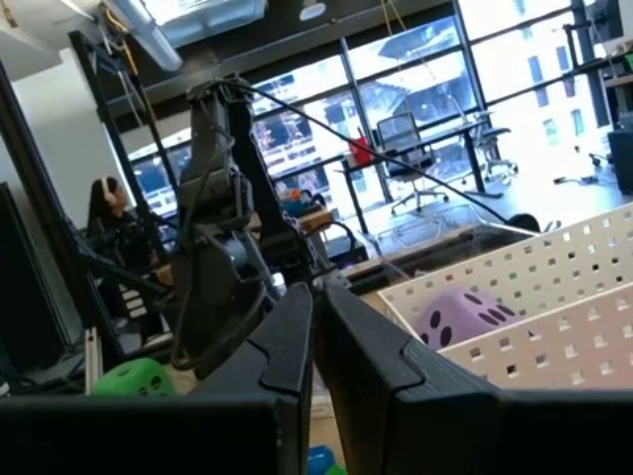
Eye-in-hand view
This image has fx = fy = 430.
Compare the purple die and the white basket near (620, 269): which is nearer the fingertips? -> purple die
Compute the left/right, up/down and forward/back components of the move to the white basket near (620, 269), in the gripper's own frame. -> right: 317 mm, then down: 121 mm, then forward: 283 mm
